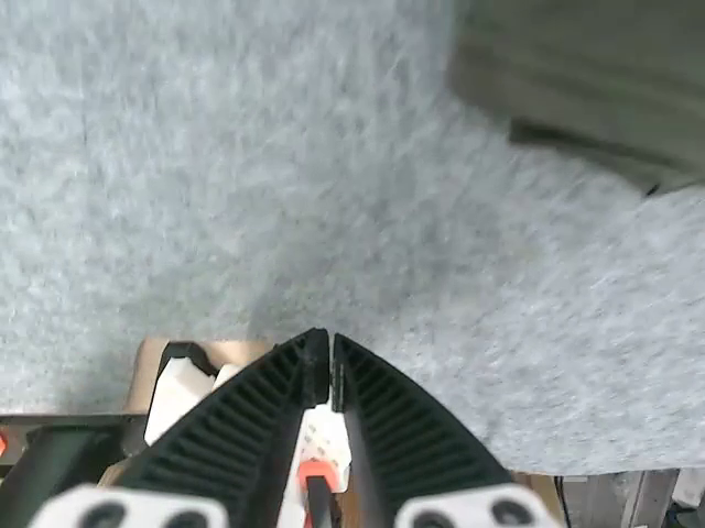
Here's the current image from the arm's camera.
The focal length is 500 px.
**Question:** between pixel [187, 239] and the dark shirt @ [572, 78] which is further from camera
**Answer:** Pixel [187, 239]

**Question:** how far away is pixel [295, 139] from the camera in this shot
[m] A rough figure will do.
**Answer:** 0.18 m

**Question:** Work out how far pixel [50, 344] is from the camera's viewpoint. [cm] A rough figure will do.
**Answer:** 25 cm

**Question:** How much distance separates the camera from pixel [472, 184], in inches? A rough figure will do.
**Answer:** 7 in

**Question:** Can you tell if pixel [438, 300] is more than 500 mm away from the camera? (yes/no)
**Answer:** No

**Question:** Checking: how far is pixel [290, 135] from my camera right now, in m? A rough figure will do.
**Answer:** 0.17 m

